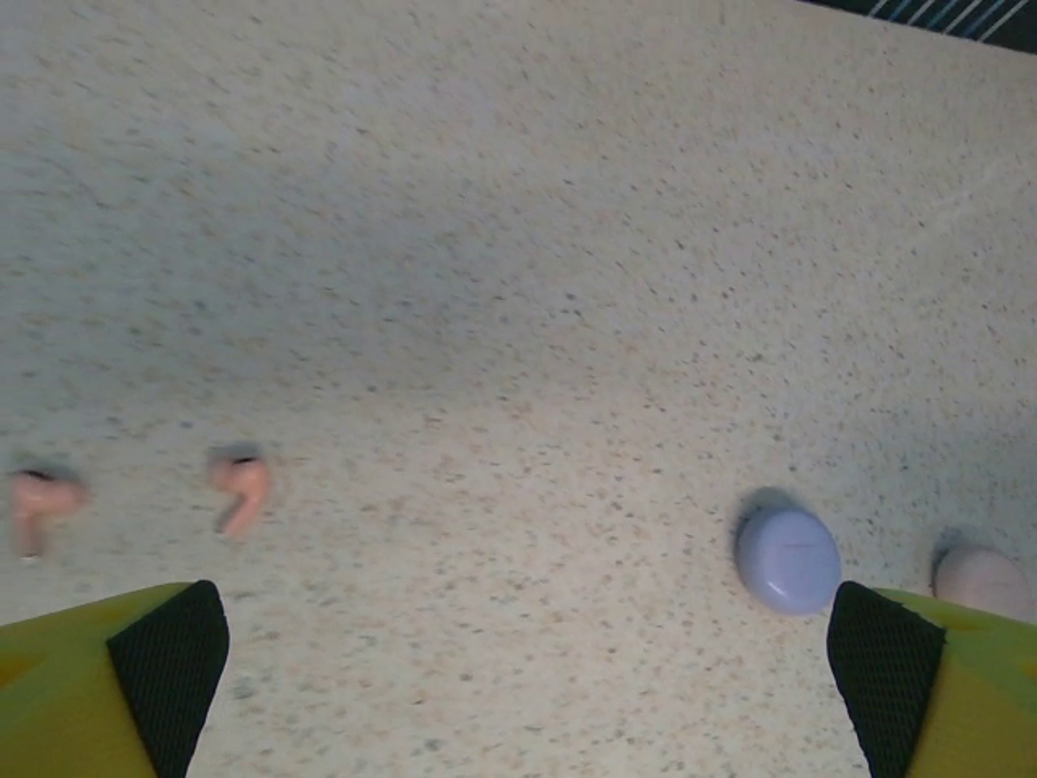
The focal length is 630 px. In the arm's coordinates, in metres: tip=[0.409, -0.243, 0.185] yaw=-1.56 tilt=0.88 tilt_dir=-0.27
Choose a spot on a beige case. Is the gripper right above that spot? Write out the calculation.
Beige case: pixel (979, 577)
Going straight down, the gripper lands at: (391, 623)
Error right in the picture ≈ 0.284 m
Error up in the picture ≈ 0.022 m
Picture right, in the arm's axes = (cos(yaw), sin(yaw)) = (cos(-1.56), sin(-1.56)) = (0.011, -1.000)
Picture up, in the arm's axes = (-sin(yaw), cos(yaw)) = (1.000, 0.011)
Move = error right × picture right + error up × picture up = 0.284 × (0.011, -1.000) + 0.022 × (1.000, 0.011) = (0.025, -0.284) m
Goal = tip + move = (0.409, -0.243) + (0.025, -0.284) = (0.434, -0.527) m
Distance to move = √(0.025² + (-0.284)²) = 0.285 m
Lined up (within 0.02 m)? 0.285 ≥ 0.02, so no
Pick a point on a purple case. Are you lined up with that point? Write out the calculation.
Purple case: pixel (788, 558)
Going straight down, the gripper lands at: (391, 623)
Error right in the picture ≈ 0.172 m
Error up in the picture ≈ 0.028 m
Picture right, in the arm's axes = (cos(yaw), sin(yaw)) = (cos(-1.56), sin(-1.56)) = (0.011, -1.000)
Picture up, in the arm's axes = (-sin(yaw), cos(yaw)) = (1.000, 0.011)
Move = error right × picture right + error up × picture up = 0.172 × (0.011, -1.000) + 0.028 × (1.000, 0.011) = (0.030, -0.172) m
Goal = tip + move = (0.409, -0.243) + (0.030, -0.172) = (0.439, -0.415) m
Distance to move = √(0.030² + (-0.172)²) = 0.175 m
Lined up (within 0.02 m)? 0.175 ≥ 0.02, so no
